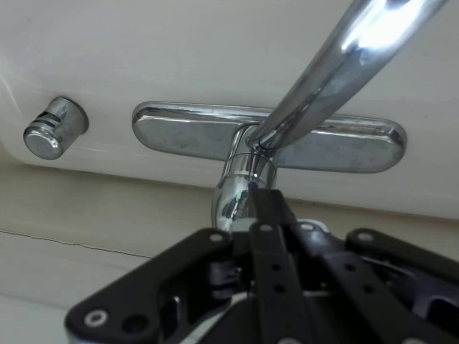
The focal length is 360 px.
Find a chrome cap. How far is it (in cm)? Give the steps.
Pixel: (55, 129)
Opposite edges: (32, 152), (79, 105)
Size in the image = sqrt((79 - 32)**2 + (152 - 105)**2) = 66 px
True size ~ 7.0 cm
Depth = focal length * true size / size in the image = 360 * 7.0 / 66 = 38.2 cm
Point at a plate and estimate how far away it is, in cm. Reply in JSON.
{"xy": [181, 136], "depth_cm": 36.7}
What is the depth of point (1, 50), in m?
0.37
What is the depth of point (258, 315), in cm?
8.0
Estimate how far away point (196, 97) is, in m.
0.35
